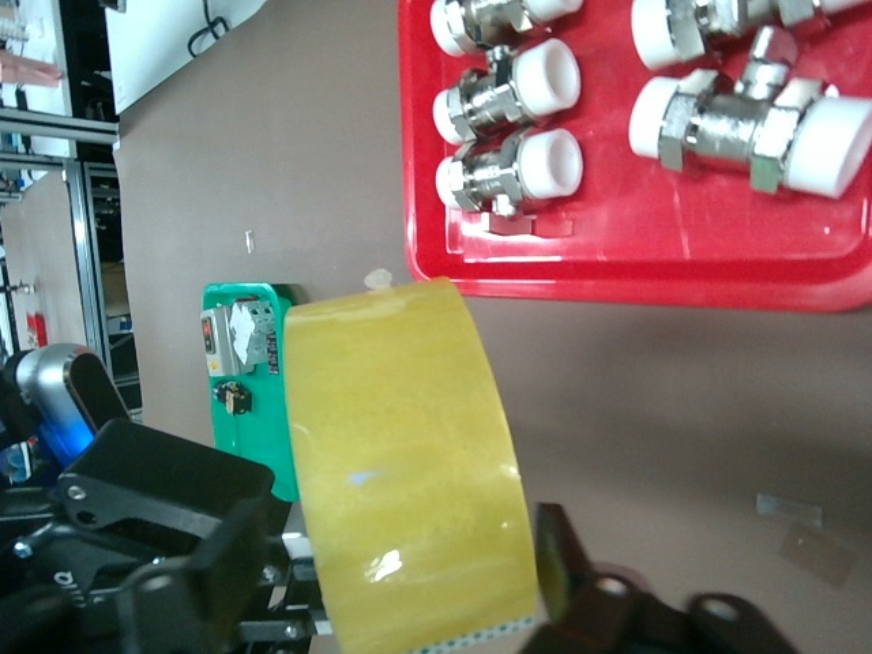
Would the red tray @ x=656, y=235 be right of centre in a horizontally flipped copy of this image?
Answer: no
To push the red tray @ x=656, y=235 aside, should the gripper travel along the left or right part of the frame?
Answer: right
